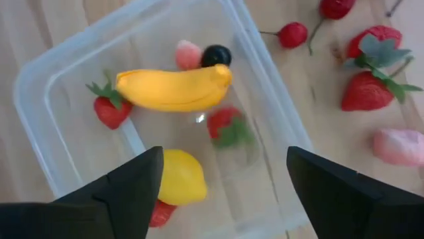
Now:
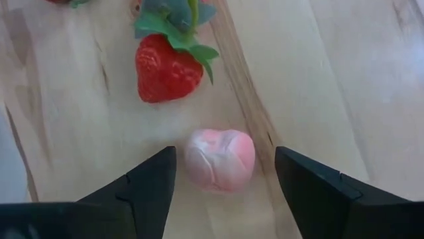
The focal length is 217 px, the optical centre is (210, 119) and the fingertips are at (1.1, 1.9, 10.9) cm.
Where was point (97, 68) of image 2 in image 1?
[307, 87]
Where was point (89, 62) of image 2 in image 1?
[302, 84]
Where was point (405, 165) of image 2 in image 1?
out of view
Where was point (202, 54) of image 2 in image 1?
[401, 87]
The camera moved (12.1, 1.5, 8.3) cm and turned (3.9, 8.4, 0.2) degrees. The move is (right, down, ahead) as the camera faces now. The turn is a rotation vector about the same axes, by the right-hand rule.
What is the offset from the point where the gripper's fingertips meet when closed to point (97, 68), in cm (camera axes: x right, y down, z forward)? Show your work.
Match in image 1: (307, 87)
Lens distortion: small
With the camera's turn undone = (307, 87) rotated by (-3.9, -8.4, -0.2) degrees = (270, 103)
Parallax in x = 270 - 97 = 173 px
Pixels from centre = 270 - 210 = 60 px
Depth = (focal length * move right - pixels from centre * move ahead) / parallax = (217 * 12.1 - 60 * 8.3) / 173 = (2625.7 - 498) / 173 = 2127.7 / 173 = 12.3 cm
Right of the camera = (x - centre x) * depth / focal length = (97 - 210) * 12.3 / 217 = -6.4 cm
Down from the camera = (y - centre y) * depth / focal length = (68 - 119) * 12.3 / 217 = -2.9 cm
Offset = (right, down, depth) - fingertips = (-6.4, -2.9, 12.3) - (1.1, 1.9, 10.9) = (-7.5, -4.8, 1.4) cm
Between the fingers? no
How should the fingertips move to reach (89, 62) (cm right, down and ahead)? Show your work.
Match in image 1: (302, 84)
Lens distortion: small
With the camera's turn undone = (302, 84) rotated by (-3.9, -8.4, -0.2) degrees = (266, 100)
Parallax in x = 266 - 89 = 177 px
Pixels from centre = 266 - 210 = 56 px
Depth = (focal length * move right - pixels from centre * move ahead) / parallax = (217 * 12.1 - 56 * 8.3) / 177 = (2625.7 - 464.8) / 177 = 2160.9 / 177 = 12.2 cm
Right of the camera = (x - centre x) * depth / focal length = (89 - 210) * 12.2 / 217 = -6.8 cm
Down from the camera = (y - centre y) * depth / focal length = (62 - 119) * 12.2 / 217 = -3.2 cm
Offset = (right, down, depth) - fingertips = (-6.8, -3.2, 12.2) - (1.1, 1.9, 10.9) = (-7.9, -5.1, 1.3) cm
Between the fingers? no
